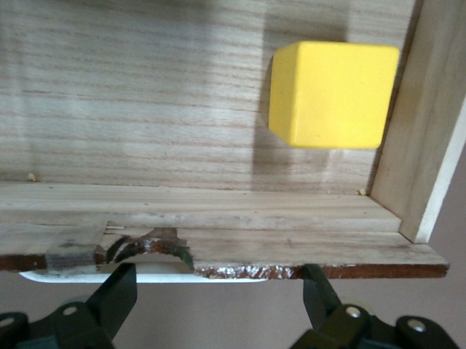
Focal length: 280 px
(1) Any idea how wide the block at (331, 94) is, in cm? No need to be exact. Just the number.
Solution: 6
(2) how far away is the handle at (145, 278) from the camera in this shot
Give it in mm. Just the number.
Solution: 147
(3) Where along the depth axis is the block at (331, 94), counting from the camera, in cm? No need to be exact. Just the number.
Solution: 13
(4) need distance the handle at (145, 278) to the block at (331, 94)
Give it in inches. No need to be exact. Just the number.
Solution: 5
